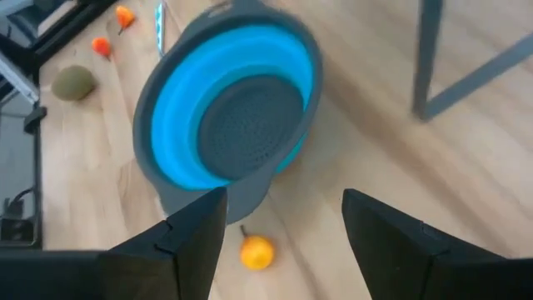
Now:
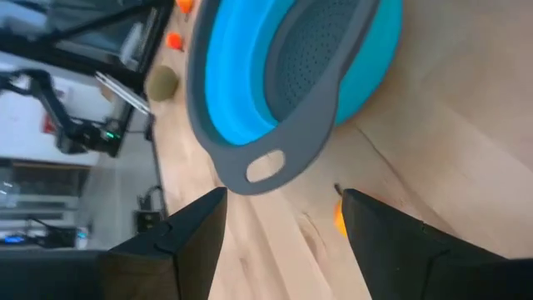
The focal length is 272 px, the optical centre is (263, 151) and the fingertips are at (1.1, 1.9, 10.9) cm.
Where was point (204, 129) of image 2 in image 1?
[149, 161]
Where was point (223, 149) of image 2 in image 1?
[170, 186]
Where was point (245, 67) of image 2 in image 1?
[188, 115]
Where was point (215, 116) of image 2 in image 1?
[157, 150]
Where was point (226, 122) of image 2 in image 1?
[165, 158]
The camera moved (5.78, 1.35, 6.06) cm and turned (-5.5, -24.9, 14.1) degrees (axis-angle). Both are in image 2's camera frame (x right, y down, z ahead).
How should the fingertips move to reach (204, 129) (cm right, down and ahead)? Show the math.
Match in image 1: (149, 161)
Lens distortion: small
Corrected for the turn = (149, 161) rotated by (5.5, 24.9, -14.1) degrees = (275, 146)
Shift in x = 275 - 204 = 71 px
Pixels from centre = 275 - 263 = 12 px
Depth = (focal length * move right - pixels from centre * move ahead) / shift = (272 * 5.78 - 12 * 6.06) / 71 = (1572.16 - 72.72) / 71 = 1499.44 / 71 = 21.1 cm
Right of the camera = (x - centre x) * depth / focal length = (204 - 263) * 21.1 / 272 = -4.6 cm
Down from the camera = (y - centre y) * depth / focal length = (129 - 151) * 21.1 / 272 = -1.7 cm
From the fingertips = (right, down, depth) - fingertips = (-4.6, -1.7, 21.1) - (1.1, 1.9, 10.9) = (-5.7, -3.6, 10.2) cm
Is that point where the fingertips would close? no
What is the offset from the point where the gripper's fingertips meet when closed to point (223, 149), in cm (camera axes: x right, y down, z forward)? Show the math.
Match in image 1: (170, 186)
Lens distortion: small
Corrected for the turn = (170, 186) rotated by (5.5, 24.9, -14.1) degrees = (298, 165)
Shift in x = 298 - 223 = 75 px
Pixels from centre = 298 - 263 = 35 px
Depth = (focal length * move right - pixels from centre * move ahead) / shift = (272 * 5.78 - 35 * 6.06) / 75 = (1572.16 - 212.1) / 75 = 1360.06 / 75 = 18.1 cm
Right of the camera = (x - centre x) * depth / focal length = (223 - 263) * 18.1 / 272 = -2.7 cm
Down from the camera = (y - centre y) * depth / focal length = (149 - 151) * 18.1 / 272 = -0.1 cm
From the fingertips = (right, down, depth) - fingertips = (-2.7, -0.1, 18.1) - (1.1, 1.9, 10.9) = (-3.8, -2.0, 7.2) cm
Is that point where the fingertips would close? no
